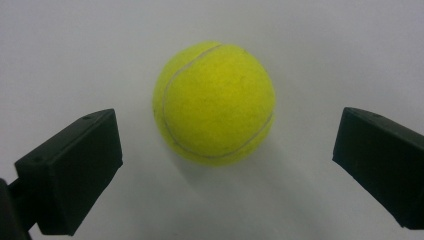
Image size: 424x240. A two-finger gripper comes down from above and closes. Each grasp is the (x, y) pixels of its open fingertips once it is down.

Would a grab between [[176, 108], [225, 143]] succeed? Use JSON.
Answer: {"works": false, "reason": "too_narrow"}

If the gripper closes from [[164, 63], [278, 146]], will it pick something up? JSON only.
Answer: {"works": true}

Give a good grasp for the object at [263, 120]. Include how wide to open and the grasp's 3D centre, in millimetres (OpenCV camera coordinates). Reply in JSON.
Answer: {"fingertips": [[142, 107], [286, 111]], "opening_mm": 79, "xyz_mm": [1, -6, 120]}

